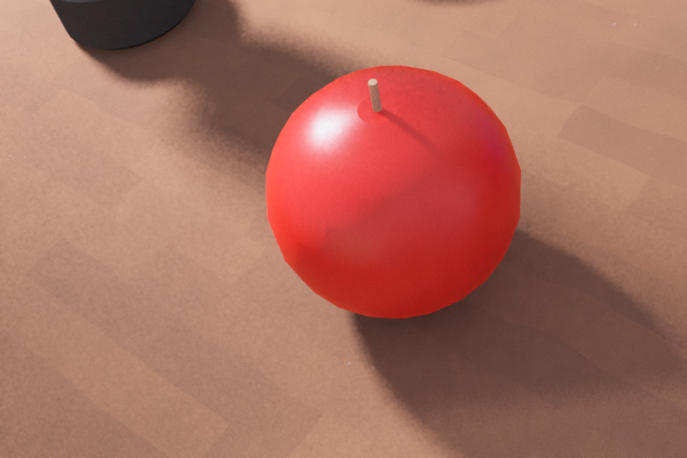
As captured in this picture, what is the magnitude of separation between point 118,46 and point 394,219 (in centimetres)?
21.8

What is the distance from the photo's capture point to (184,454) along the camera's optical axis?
25.0 centimetres

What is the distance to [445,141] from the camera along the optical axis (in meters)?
0.218

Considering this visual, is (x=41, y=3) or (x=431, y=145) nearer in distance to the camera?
(x=431, y=145)

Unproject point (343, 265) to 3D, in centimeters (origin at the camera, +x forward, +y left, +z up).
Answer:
(22.3, 0.0, -1.0)

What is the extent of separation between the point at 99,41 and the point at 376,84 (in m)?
0.207

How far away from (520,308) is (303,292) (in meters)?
0.075

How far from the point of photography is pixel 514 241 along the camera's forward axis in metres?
0.278

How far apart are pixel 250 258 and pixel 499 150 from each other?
0.353 feet

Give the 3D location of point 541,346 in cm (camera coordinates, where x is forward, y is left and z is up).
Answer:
(25.3, -6.3, -3.7)

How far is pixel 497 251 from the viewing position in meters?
0.233

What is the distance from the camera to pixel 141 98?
358 millimetres

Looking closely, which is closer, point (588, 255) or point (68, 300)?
point (588, 255)

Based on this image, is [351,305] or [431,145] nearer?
[431,145]

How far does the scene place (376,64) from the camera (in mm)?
346

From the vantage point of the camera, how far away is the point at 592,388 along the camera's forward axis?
0.793 ft

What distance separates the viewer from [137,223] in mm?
312

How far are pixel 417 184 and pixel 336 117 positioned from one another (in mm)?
32

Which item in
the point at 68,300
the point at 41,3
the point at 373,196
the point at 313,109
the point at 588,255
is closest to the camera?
the point at 373,196

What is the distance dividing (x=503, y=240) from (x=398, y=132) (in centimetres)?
4.6

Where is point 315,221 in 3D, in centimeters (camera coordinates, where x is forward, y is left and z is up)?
(22.2, 0.8, 0.2)

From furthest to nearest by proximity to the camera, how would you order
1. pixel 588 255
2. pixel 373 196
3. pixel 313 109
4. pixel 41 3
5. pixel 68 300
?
1. pixel 41 3
2. pixel 68 300
3. pixel 588 255
4. pixel 313 109
5. pixel 373 196

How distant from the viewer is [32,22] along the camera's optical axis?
16.05 inches
